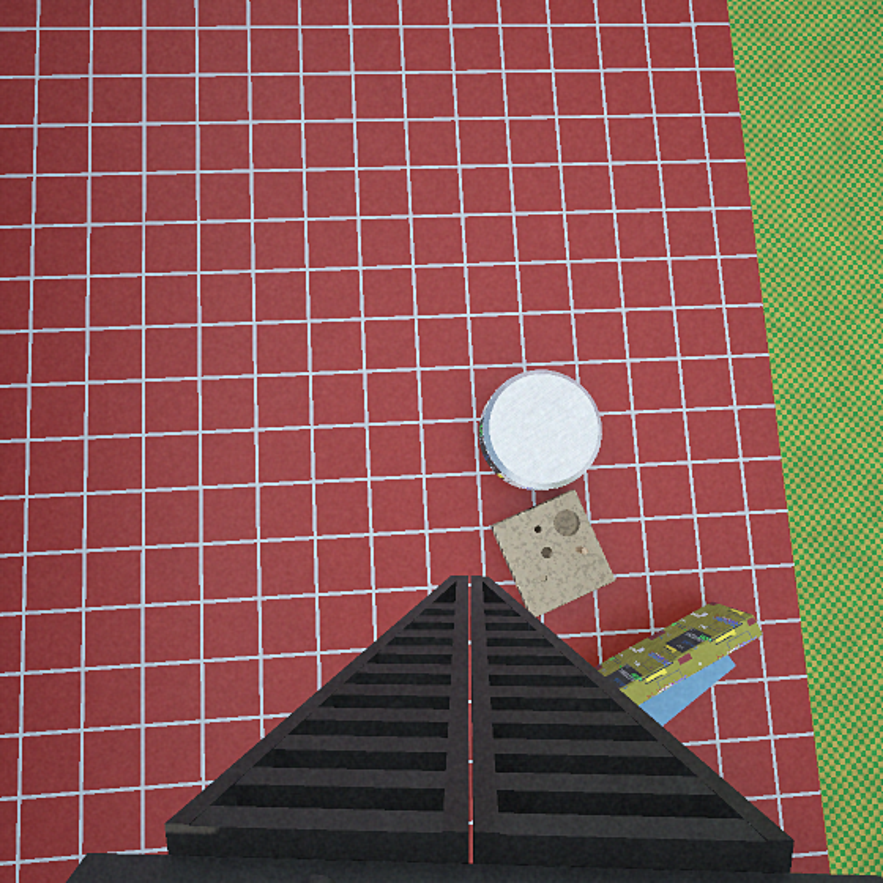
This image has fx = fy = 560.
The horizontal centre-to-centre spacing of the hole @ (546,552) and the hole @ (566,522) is 2.6 cm.
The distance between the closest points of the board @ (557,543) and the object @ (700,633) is 5.0 cm.
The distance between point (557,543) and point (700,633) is 11.1 cm.
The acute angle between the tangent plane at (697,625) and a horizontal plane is 90 deg.
